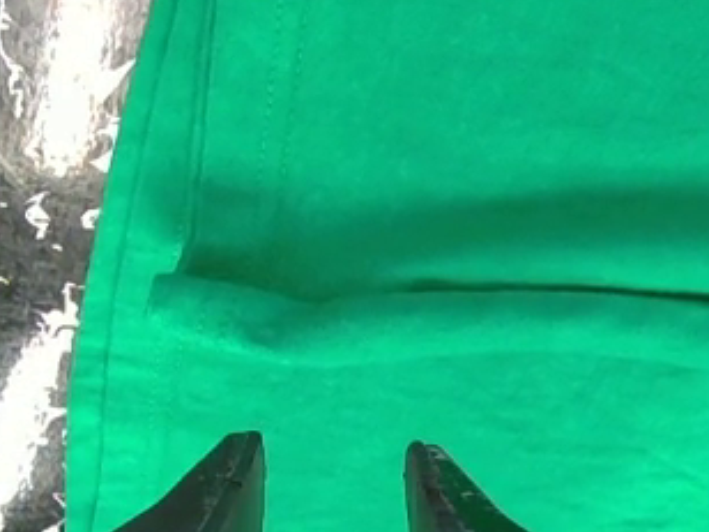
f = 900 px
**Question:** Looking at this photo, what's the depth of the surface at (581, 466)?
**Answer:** 28.6 centimetres from the camera.

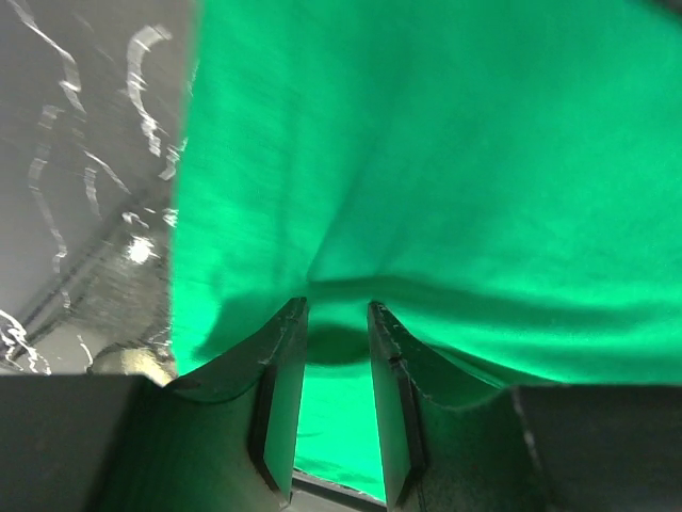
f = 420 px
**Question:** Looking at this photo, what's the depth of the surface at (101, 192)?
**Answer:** 15.3 centimetres from the camera.

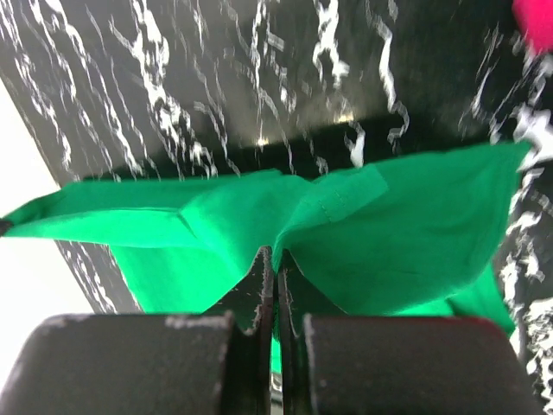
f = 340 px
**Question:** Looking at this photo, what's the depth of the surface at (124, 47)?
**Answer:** 38.1 centimetres from the camera.

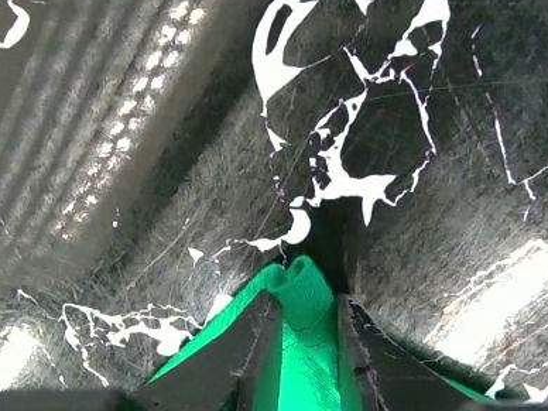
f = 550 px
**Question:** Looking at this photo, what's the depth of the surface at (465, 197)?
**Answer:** 13.5 centimetres from the camera.

